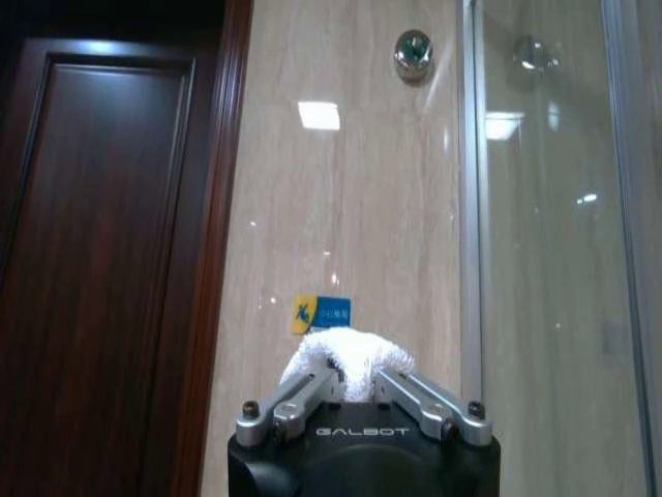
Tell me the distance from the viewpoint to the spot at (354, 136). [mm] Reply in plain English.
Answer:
747 millimeters, roughly.
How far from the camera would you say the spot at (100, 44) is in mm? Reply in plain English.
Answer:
Looks like 942 millimeters.
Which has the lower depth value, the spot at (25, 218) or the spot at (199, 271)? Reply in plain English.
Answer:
The spot at (199, 271) is nearer.
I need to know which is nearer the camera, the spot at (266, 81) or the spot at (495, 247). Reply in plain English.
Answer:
It looks like the spot at (495, 247) is nearer.
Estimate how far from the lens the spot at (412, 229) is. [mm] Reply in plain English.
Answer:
Roughly 703 millimeters from the viewpoint.
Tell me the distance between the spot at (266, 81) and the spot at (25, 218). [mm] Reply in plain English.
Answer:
About 683 millimeters apart.
